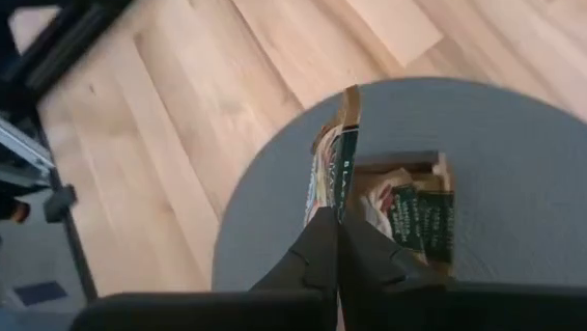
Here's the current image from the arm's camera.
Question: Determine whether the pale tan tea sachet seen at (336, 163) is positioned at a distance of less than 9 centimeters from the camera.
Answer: No

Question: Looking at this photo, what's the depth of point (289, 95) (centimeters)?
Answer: The camera is 33.3 centimeters from point (289, 95).

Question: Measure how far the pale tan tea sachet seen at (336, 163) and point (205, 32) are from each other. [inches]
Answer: roughly 13.1 inches

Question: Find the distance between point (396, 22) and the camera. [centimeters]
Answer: 29.8 centimeters or so.

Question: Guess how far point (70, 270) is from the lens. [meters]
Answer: Point (70, 270) sits about 0.431 meters away.

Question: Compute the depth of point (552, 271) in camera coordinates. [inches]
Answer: 8.9 inches or so.

